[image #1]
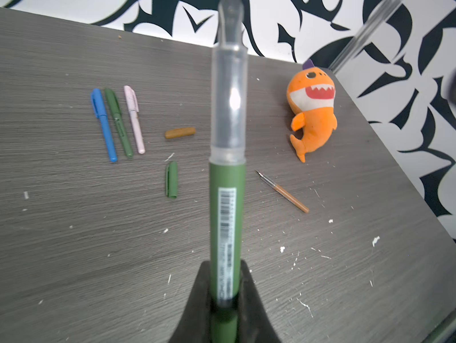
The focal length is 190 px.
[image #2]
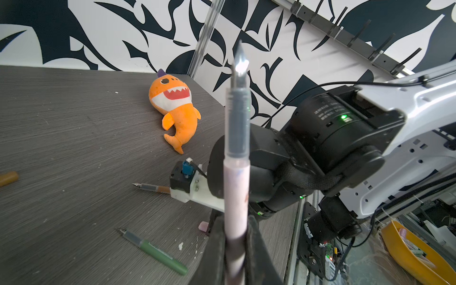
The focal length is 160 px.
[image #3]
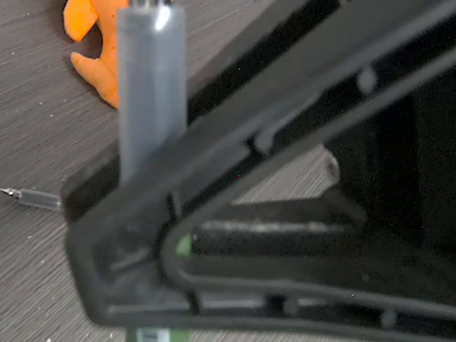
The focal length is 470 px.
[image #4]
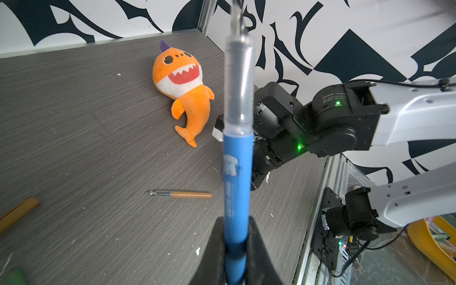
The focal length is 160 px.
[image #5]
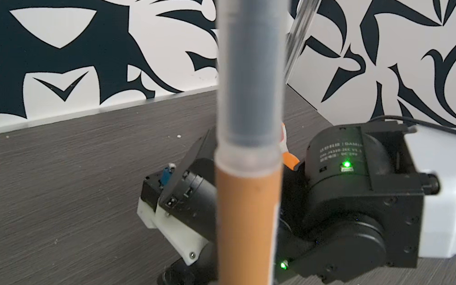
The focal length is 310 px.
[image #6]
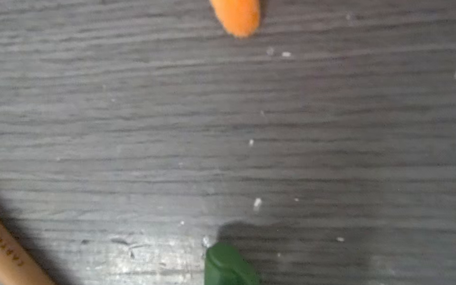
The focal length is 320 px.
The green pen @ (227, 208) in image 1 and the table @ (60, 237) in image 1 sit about 27.1 centimeters from each other.
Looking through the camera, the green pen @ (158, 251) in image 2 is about 24.4 centimeters away.
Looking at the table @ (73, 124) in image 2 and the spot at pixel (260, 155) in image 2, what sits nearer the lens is the spot at pixel (260, 155) in image 2.
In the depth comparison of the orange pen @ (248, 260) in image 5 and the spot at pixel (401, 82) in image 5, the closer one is the orange pen @ (248, 260) in image 5.
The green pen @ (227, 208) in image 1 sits 6.2 centimeters from the camera.
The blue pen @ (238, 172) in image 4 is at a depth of 6.1 centimeters.
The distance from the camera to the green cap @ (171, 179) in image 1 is 30.3 centimeters.
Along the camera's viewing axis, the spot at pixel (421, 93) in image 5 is 65.6 centimeters out.
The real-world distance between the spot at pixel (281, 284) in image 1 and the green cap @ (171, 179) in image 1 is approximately 22.9 centimeters.
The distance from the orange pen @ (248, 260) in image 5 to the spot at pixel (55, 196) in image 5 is 46.2 centimeters.
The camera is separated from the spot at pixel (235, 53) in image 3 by 8.2 centimeters.
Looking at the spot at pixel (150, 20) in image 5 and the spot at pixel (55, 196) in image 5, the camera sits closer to the spot at pixel (55, 196) in image 5.
